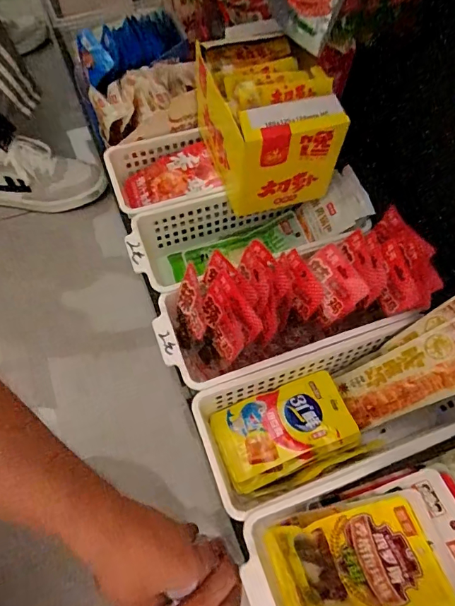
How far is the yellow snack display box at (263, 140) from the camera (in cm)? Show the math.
Endpoints: (284, 58), (284, 208)
Actual size ≈ 19.2 cm
Size in the image = 208 − 58 = 150 px
Focal length ≈ 420 px
Distance from the camera = focal length × actual size / size in the image = 420 × 19.2 / 150 = 53.8 cm
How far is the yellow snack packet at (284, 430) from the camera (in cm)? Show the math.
Endpoints: (221, 458), (345, 403)
Actual size ≈ 15.0 cm
Size in the image = √((345 − 221)² + (458 − 403)²) = 136 px
Distance from the camera = focal length × actual size / size in the image = 420 × 15.0 / 136 = 46.3 cm
